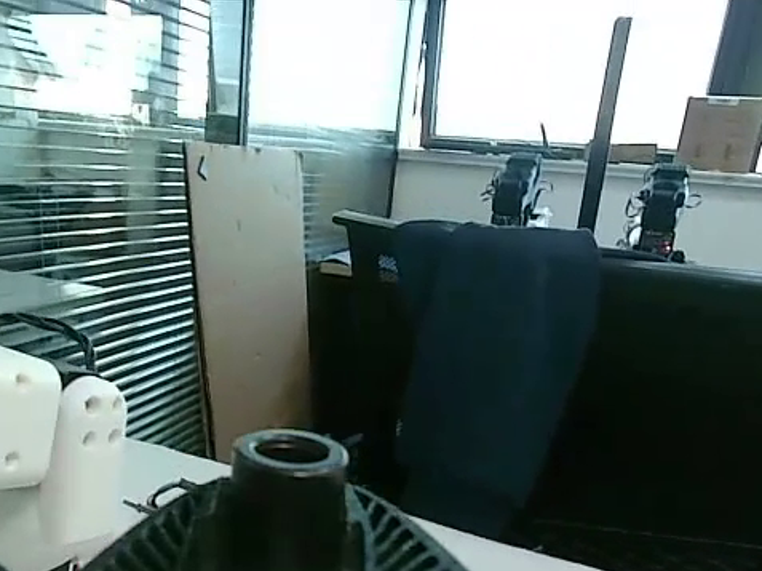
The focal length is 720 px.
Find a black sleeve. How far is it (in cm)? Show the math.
Pixel: (285, 543)
Edges: (220, 549), (346, 551)
Apparent size = √((346 − 220)² + (551 − 549)²) = 126 px
Physical size ≈ 2.2 cm
Distance = focal length × physical size / apparent size = 720 × 2.2 / 126 = 12.6 cm
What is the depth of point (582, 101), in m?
2.65
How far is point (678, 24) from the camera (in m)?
2.54
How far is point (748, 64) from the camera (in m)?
2.49
